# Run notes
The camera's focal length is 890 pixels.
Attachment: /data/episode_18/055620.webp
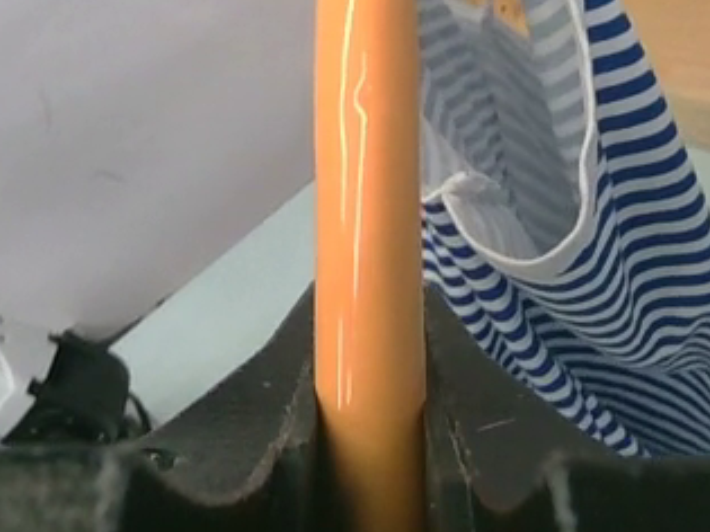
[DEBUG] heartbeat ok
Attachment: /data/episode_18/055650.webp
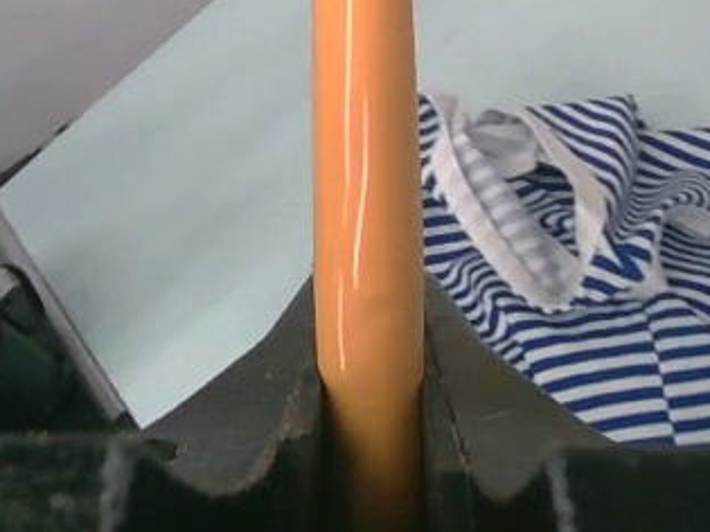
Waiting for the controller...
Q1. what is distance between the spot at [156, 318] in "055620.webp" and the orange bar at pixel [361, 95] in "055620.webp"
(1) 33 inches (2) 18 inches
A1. 1

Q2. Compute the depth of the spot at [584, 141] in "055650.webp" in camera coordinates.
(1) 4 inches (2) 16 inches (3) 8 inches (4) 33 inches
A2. 2

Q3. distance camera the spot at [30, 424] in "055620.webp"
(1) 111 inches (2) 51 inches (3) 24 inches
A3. 3

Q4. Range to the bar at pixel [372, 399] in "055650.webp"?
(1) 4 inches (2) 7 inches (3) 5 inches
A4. 1

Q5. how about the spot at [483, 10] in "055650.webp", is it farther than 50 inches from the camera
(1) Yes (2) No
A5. 2

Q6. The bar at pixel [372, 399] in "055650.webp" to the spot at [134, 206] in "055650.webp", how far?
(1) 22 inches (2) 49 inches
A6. 1

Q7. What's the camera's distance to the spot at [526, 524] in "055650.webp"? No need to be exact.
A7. 2 inches

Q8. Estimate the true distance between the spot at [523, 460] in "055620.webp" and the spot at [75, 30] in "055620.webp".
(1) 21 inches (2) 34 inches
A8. 2

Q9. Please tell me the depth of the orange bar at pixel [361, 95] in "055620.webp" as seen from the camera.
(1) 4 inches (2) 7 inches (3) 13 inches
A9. 1

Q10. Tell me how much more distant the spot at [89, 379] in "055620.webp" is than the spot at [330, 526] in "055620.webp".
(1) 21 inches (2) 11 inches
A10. 1

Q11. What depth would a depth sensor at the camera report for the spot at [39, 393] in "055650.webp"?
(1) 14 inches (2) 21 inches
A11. 2

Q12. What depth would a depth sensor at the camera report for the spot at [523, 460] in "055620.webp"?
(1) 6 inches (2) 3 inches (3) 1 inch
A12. 2

